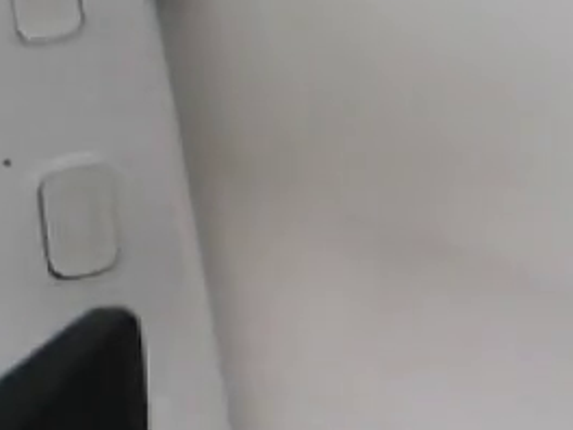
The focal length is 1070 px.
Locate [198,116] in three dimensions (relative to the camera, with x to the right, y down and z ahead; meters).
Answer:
(-0.017, -0.019, 0.203)

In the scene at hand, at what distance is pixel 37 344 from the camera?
0.557 ft

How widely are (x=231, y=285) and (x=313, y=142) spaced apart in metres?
0.03

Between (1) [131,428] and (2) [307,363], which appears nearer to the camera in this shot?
(1) [131,428]

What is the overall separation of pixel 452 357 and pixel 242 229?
4.4cm

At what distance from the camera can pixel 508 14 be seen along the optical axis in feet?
0.68

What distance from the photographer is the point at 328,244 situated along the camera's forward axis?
0.643 feet

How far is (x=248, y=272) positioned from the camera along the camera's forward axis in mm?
195

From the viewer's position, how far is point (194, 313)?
0.17 metres

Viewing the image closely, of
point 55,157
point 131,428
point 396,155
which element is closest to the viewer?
point 131,428

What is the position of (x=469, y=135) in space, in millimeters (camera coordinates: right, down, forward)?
(35, -15, 200)

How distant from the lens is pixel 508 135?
19.9 cm

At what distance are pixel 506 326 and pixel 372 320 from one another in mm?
24

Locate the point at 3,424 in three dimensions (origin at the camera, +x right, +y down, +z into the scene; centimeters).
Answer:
(-2.3, 1.7, 9.2)

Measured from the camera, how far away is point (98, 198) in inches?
6.93

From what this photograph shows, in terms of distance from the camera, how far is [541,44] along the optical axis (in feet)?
0.67

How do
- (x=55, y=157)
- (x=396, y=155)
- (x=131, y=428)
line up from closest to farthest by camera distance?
(x=131, y=428)
(x=55, y=157)
(x=396, y=155)

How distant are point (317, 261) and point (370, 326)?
0.01m

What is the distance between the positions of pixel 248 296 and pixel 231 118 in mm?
34

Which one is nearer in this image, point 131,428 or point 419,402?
point 131,428

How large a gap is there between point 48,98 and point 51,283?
0.03 m

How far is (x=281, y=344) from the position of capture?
19.2 centimetres

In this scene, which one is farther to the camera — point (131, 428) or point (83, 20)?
point (83, 20)
